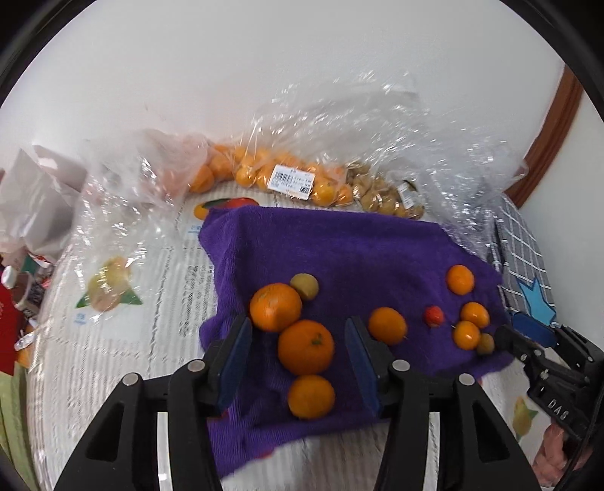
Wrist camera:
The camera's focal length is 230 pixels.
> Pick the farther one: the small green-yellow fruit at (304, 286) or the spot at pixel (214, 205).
The spot at pixel (214, 205).
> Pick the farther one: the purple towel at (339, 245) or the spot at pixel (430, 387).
The purple towel at (339, 245).
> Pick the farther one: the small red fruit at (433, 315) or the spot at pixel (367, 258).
The spot at pixel (367, 258).
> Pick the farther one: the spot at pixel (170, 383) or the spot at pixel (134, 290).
The spot at pixel (134, 290).
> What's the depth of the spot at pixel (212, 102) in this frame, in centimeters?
~27.2 cm.
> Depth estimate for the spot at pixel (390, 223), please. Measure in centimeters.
~26.9 cm.
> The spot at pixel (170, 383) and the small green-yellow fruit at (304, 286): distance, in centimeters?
~14.9 cm.
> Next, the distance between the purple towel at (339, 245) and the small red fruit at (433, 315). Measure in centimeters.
~13.3 cm.
